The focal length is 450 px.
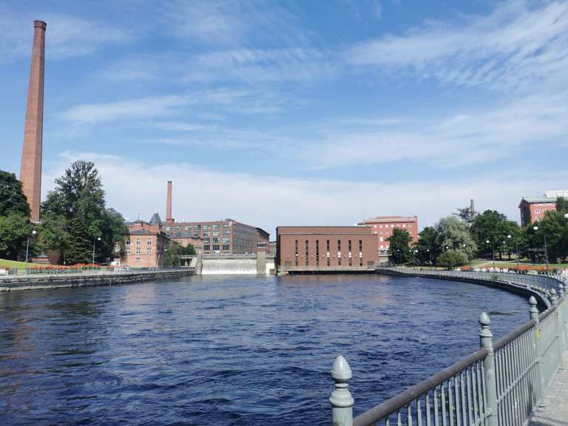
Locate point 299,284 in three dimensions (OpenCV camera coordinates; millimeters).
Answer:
(2754, 12360, 77750)

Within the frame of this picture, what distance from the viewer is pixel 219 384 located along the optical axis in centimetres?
1462

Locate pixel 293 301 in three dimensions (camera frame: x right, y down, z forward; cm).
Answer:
(95, 842, 4275)

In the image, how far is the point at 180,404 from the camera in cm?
1269

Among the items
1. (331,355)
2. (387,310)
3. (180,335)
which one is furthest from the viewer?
(387,310)

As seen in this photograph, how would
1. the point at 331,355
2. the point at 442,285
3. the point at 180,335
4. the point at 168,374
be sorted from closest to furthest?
the point at 168,374 → the point at 331,355 → the point at 180,335 → the point at 442,285

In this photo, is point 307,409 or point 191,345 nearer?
point 307,409

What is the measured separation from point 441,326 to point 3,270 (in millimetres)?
47661

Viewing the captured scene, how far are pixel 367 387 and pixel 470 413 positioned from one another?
9.44m

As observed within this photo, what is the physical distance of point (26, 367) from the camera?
16.2 meters

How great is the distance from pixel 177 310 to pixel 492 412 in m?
31.4

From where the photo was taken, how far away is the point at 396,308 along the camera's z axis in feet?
116

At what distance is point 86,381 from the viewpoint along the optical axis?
14898 mm

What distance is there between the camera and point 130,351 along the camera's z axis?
19344 mm

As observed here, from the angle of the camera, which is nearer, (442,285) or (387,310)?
(387,310)

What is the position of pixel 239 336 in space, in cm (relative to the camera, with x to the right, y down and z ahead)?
(-227, 629, 2280)

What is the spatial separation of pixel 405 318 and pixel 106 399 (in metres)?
21.1

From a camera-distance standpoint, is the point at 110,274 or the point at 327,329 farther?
the point at 110,274

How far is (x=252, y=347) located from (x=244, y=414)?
8.29 m

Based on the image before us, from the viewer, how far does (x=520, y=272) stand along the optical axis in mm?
58969

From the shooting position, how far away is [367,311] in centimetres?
3369

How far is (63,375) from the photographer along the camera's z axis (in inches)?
611

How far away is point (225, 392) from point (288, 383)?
212cm
